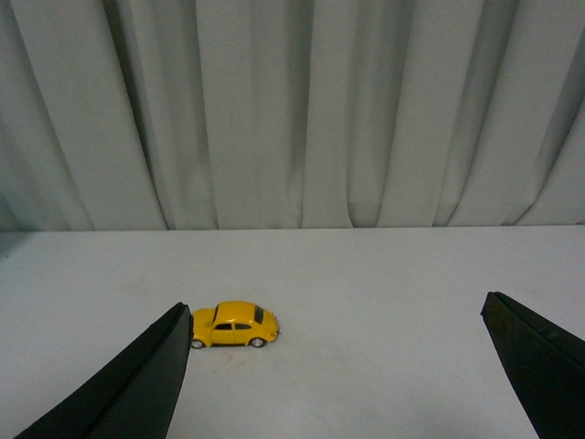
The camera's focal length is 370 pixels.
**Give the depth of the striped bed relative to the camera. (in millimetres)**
No striped bed in this image.

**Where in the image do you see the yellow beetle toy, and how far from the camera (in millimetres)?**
(235, 325), 360 millimeters

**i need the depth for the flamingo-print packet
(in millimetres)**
Can't see any flamingo-print packet.

